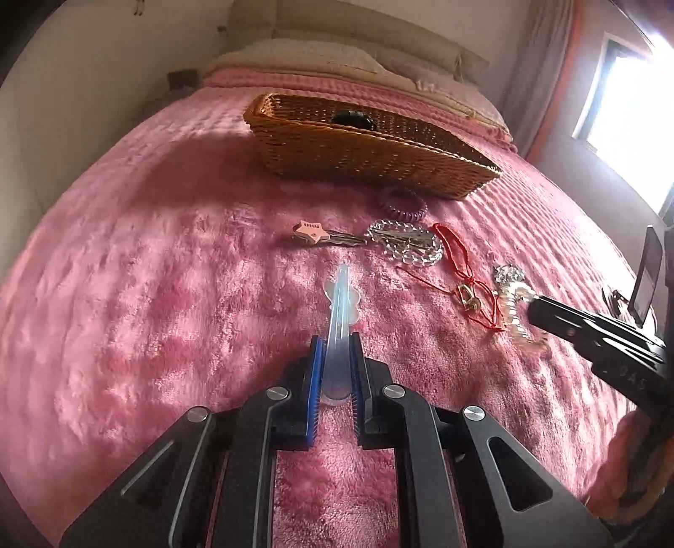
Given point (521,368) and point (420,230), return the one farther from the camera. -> point (420,230)
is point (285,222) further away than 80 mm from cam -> yes
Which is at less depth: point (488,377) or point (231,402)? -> point (231,402)
